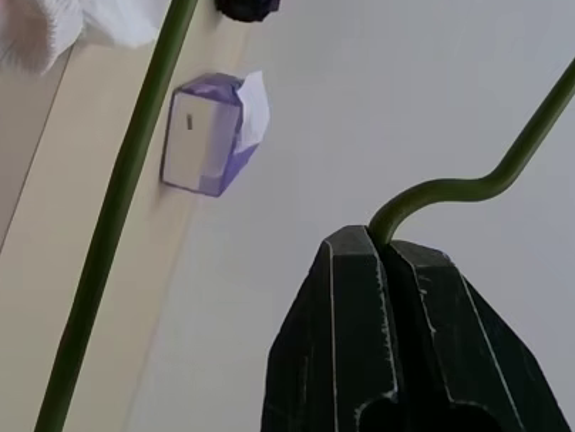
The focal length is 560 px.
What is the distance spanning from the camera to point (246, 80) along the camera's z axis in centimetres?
53.1

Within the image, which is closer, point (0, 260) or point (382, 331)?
point (382, 331)

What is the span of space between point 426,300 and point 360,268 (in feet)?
0.034

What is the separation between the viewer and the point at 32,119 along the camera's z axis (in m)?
0.292

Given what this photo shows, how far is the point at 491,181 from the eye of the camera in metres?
0.098

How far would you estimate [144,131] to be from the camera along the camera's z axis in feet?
0.311

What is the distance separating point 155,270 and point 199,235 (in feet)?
0.254

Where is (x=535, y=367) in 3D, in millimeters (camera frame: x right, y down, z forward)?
(29, 17, 62)

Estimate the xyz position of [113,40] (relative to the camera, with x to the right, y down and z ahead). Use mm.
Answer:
(-82, -83, 274)

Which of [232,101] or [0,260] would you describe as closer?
[0,260]

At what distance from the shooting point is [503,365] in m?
0.061

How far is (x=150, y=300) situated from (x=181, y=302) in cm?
4.7

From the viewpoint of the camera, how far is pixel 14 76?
268 mm

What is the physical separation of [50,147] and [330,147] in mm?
394

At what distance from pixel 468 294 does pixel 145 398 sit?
638 mm

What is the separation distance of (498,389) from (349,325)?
18mm

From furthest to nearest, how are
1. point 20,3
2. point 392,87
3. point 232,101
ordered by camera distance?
point 392,87 → point 232,101 → point 20,3

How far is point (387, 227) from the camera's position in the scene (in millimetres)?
93

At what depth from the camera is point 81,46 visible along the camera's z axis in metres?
0.321

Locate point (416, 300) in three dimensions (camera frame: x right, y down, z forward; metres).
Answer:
(0.016, 0.010, 0.068)

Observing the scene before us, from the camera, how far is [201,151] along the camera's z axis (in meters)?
0.503

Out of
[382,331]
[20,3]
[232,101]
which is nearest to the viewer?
[382,331]
